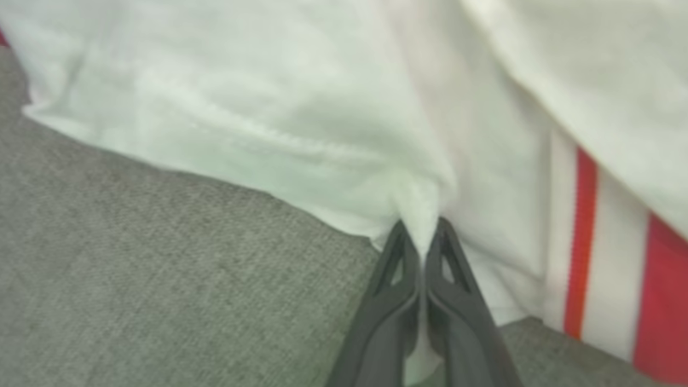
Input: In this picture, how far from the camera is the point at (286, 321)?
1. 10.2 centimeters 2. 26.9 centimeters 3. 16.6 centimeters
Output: 1. 10.2 centimeters
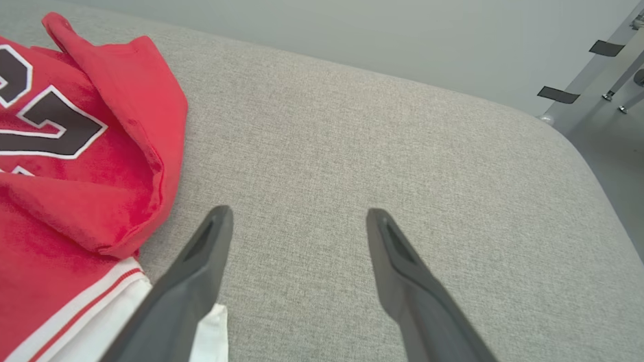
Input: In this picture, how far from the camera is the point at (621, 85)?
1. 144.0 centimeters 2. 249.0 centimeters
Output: 1. 144.0 centimeters
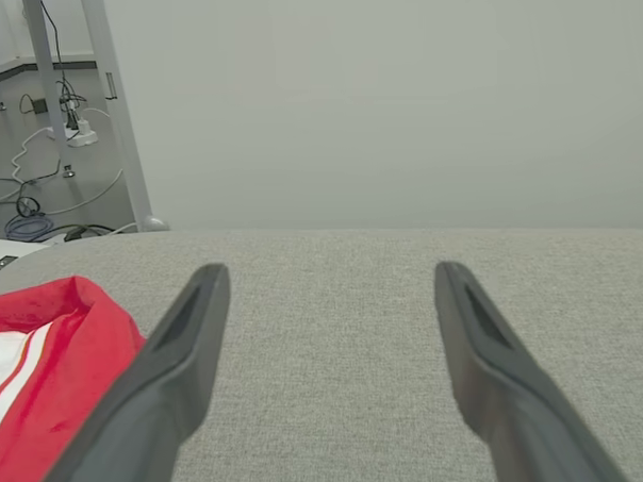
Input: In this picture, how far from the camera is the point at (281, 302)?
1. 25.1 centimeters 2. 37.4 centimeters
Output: 2. 37.4 centimeters
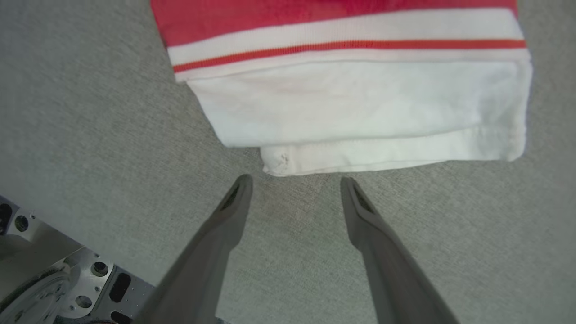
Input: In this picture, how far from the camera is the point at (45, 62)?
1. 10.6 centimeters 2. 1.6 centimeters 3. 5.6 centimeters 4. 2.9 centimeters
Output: 1. 10.6 centimeters
